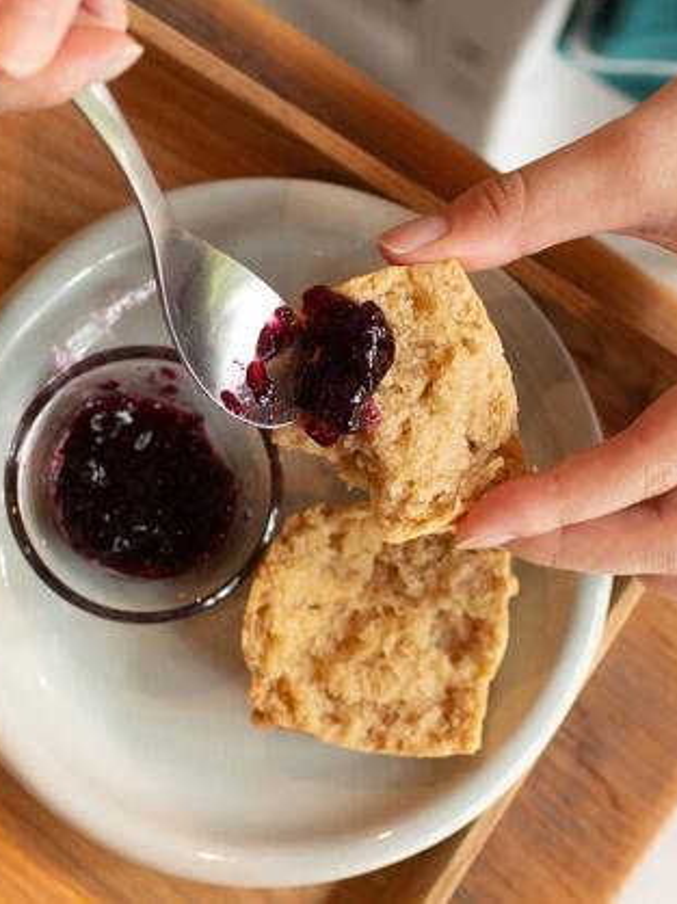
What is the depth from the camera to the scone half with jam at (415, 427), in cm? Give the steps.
Edges: (398, 266), (398, 542)
True size parallel to the image plane: about 5.9 cm
Size in pixels = 542 - 266 = 276 px
Focal length: about 1770 px
Depth = focal length * true size / size in pixels = 1770 * 5.9 / 276 = 37.8 cm
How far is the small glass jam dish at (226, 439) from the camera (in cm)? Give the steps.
Edges: (3, 484), (284, 484)
True size parallel to the image plane: about 6.7 cm
Size in pixels = 284 - 3 = 281 px
Depth = focal length * true size / size in pixels = 1770 * 6.7 / 281 = 42.2 cm
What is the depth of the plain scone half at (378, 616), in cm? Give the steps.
Edges: (246, 599), (499, 668)
True size parallel to the image plane: about 6.1 cm
Size in pixels = sqrt((499 - 246)^2 + (668 - 599)^2) = 262 px
Depth = focal length * true size / size in pixels = 1770 * 6.1 / 262 = 41.2 cm
